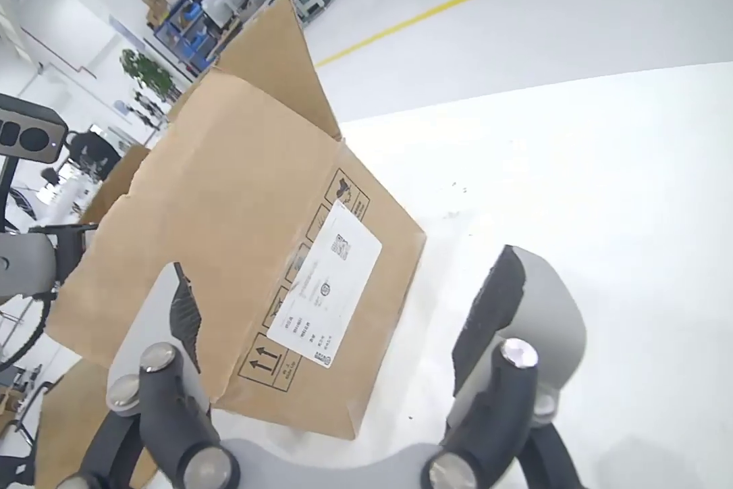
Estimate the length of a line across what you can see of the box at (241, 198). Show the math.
Actual span ≈ 26.3 cm
Edge pixels: (142, 163), (416, 262)
Apparent span = √((416 − 142)² + (262 − 163)²) = 291 px
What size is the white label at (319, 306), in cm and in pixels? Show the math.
Actual span ≈ 12.5 cm
Edge pixels: (296, 352), (363, 224)
Apparent span = √((363 − 296)² + (352 − 224)²) = 144 px
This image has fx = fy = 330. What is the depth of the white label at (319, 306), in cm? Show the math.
Depth = focal length × actual span ÷ apparent span = 330 × 12.5 ÷ 144 = 28.6 cm
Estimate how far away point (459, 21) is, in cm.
179.9
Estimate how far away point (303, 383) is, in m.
0.263
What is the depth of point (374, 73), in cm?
219.6
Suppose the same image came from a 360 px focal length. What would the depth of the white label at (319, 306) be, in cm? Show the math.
Depth = focal length × actual span ÷ apparent span = 360 × 12.5 ÷ 144 = 31.2 cm
